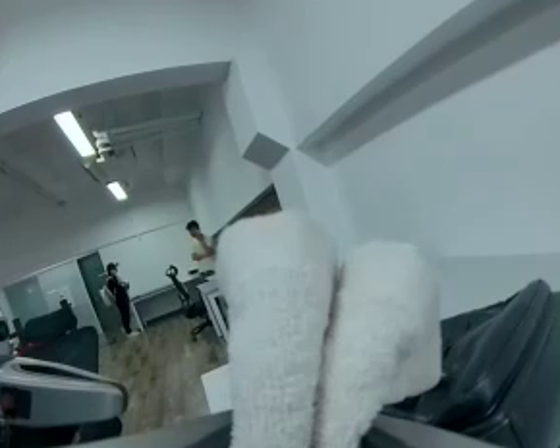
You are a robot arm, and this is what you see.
**Give me the range from the camera to the spot at pixel [389, 176]. (Unit: m)**
1.27 m

**Give me the range from the camera to the spot at pixel [356, 122]. (Unit: m)**
1.37 m

**Give me the range from the camera to the spot at pixel [269, 132]. (Unit: m)**
1.62 m

**Give me the range from the camera to the backpack at pixel [516, 360]. (Unit: m)**
0.18 m

**Give me the range from the camera to the spot at pixel [147, 277]. (Unit: m)**
5.44 m

**Give me the range from the camera to the spot at pixel [116, 238]. (Unit: m)**
5.39 m

**Could you check if the spot at pixel [145, 205] is closer to the camera than 3 m? Return a boolean.**
false

